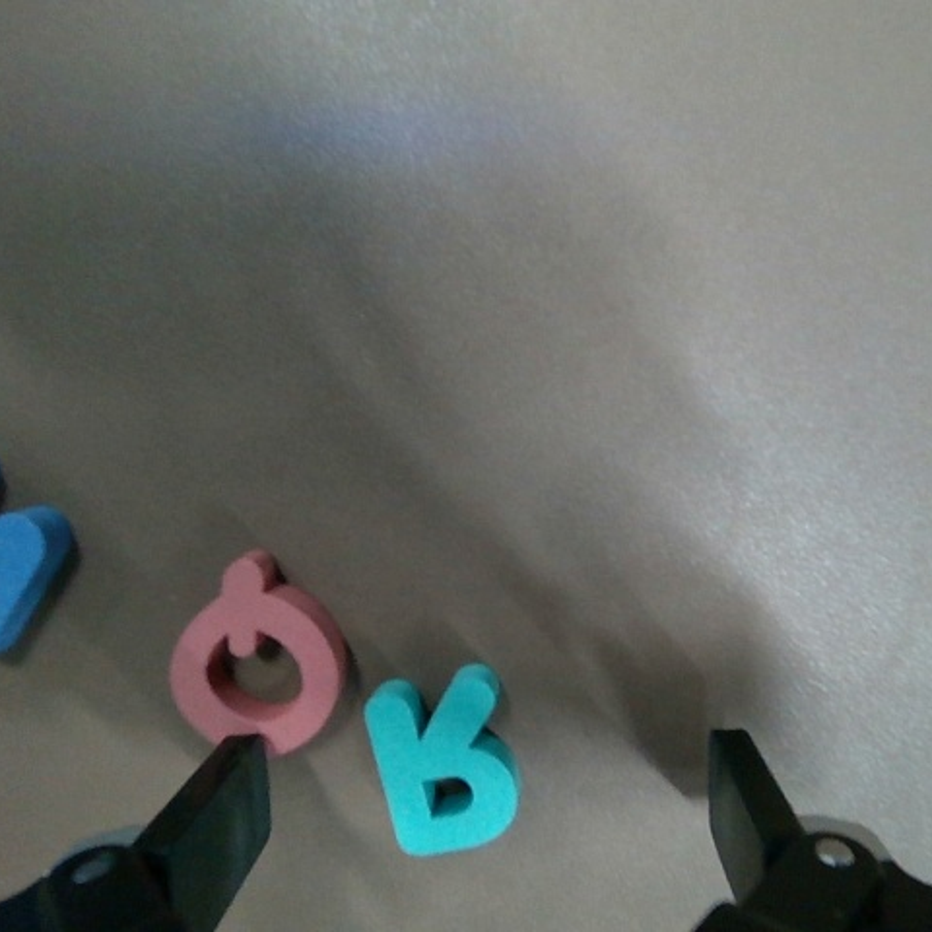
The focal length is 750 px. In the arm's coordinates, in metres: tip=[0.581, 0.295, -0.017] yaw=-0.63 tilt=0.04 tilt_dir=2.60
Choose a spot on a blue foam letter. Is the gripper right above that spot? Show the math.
Blue foam letter: pixel (422, 752)
Going straight down, the gripper lands at: (490, 742)
Gap right in the picture ≈ -0.011 m
Gap up in the picture ≈ 0.008 m
Picture right, in the arm's axes = (cos(yaw), sin(yaw)) = (cos(-0.63), sin(-0.63)) = (0.808, -0.589)
Picture up, in the arm's axes = (-sin(yaw), cos(yaw)) = (0.589, 0.808)
Move = gap right · picture right + gap up · picture up = -0.011 · (0.808, -0.589) + 0.008 · (0.589, 0.808) = (-0.004, 0.013) m
Target = tip + move = (0.581, 0.295) + (-0.004, 0.013) = (0.577, 0.308) m
Length of the move = √((-0.004)² + 0.013²) = 0.014 m
Lined up (within 0.02 m)? 0.014 < 0.02, so yes
